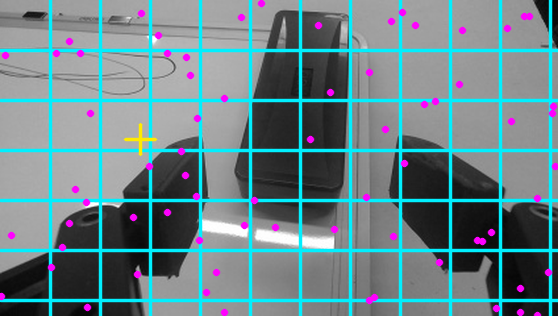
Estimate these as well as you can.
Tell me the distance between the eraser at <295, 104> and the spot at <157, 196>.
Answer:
approximately 99 millimetres
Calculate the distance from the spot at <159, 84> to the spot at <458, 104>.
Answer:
approximately 208 millimetres
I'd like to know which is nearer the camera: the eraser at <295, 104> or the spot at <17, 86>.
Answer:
the eraser at <295, 104>
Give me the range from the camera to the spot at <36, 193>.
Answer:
approximately 166 millimetres
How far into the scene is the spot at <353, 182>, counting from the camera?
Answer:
approximately 160 millimetres
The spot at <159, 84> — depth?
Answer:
approximately 203 millimetres
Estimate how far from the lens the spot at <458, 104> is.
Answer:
approximately 194 millimetres
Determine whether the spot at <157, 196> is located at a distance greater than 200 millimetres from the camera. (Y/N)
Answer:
N
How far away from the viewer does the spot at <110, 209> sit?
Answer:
approximately 70 millimetres
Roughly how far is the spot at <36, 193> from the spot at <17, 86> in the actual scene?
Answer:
approximately 97 millimetres
